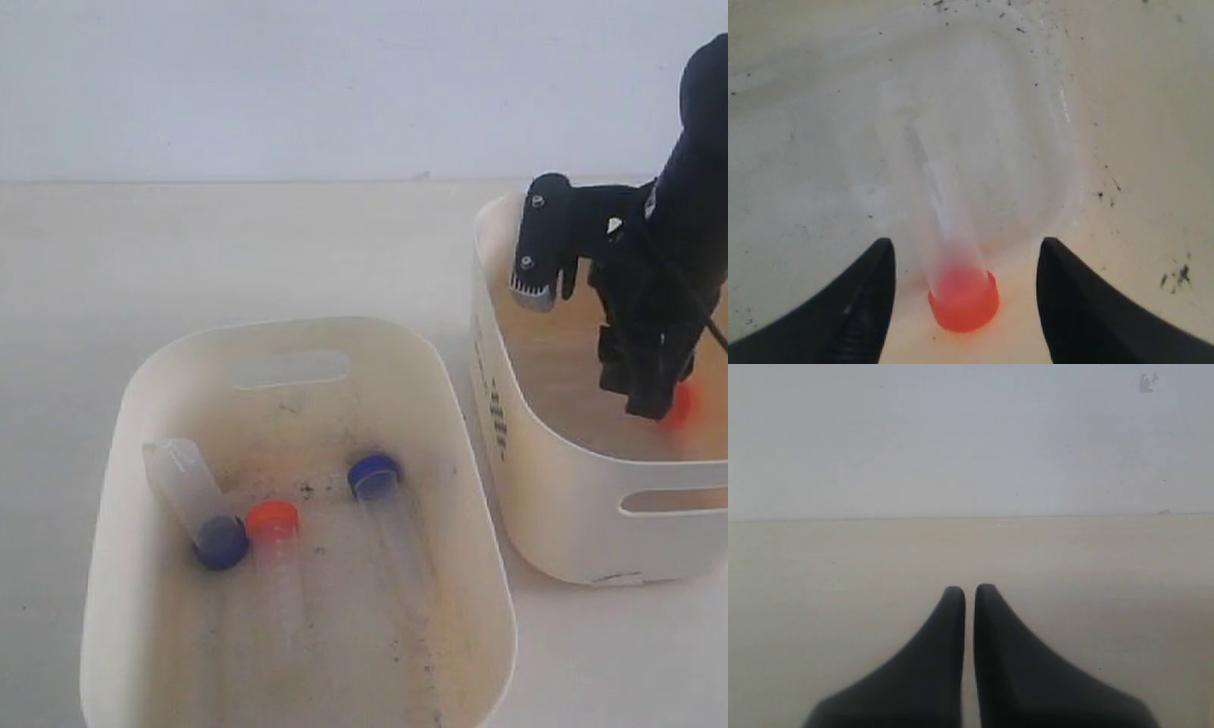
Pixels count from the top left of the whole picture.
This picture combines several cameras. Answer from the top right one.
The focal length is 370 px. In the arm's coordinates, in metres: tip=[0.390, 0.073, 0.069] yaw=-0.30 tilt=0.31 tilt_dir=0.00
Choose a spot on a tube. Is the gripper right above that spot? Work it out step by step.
Tube: pixel (955, 257)
Spot straight below the gripper: (926, 195)
Offset right in the picture ≈ 0.014 m
Offset up in the picture ≈ -0.034 m
Picture right, in the arm's axes = (cos(yaw), sin(yaw)) = (cos(-0.30), sin(-0.30)) = (0.955, -0.296)
Picture up, in the arm's axes = (-sin(yaw), cos(yaw)) = (0.296, 0.955)
Move = offset right × picture right + offset up × picture up = 0.014 × (0.955, -0.296) + (-0.034) × (0.296, 0.955) = (0.003, -0.037) m
Target = tip + move = (0.390, 0.073) + (0.003, -0.037) = (0.393, 0.036) m
Length of the move = √(0.003² + (-0.037)²) = 0.037 m
Lined up (within 0.02 m)? 0.037 ≥ 0.02, so no
